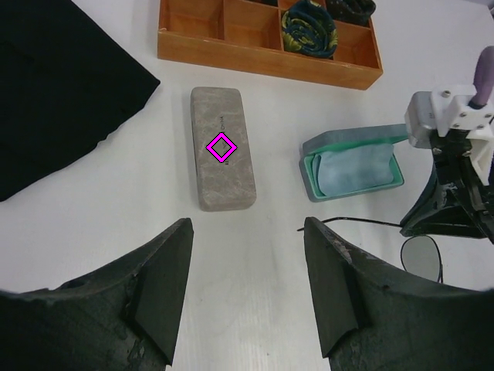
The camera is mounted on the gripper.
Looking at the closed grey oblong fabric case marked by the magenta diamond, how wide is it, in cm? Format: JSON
{"result_cm": 6.8}
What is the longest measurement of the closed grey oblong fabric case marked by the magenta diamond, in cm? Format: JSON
{"result_cm": 16.2}
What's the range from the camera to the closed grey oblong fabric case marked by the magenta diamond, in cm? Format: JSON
{"result_cm": 36.9}
